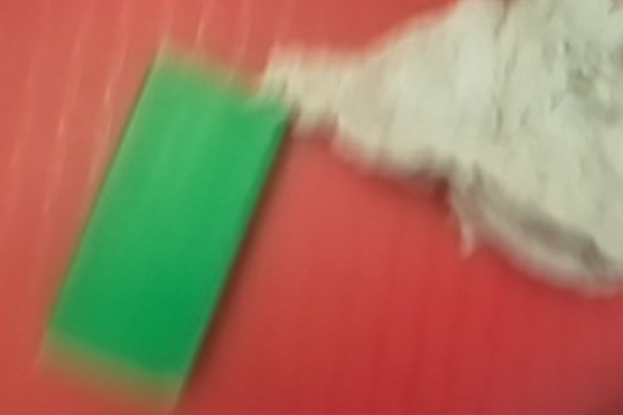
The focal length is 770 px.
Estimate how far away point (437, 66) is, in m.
0.159
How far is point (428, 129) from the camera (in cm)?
15.9
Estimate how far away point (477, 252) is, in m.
0.173
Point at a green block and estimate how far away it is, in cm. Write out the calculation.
Position in the image: (159, 248)
Edges: (111, 366), (225, 78)
Apparent span = √((225 − 111)² + (366 − 78)²) = 310 px
True span ≈ 6.3 cm
Depth = focal length × true span / apparent span = 770 × 6.3 / 310 = 15.6 cm
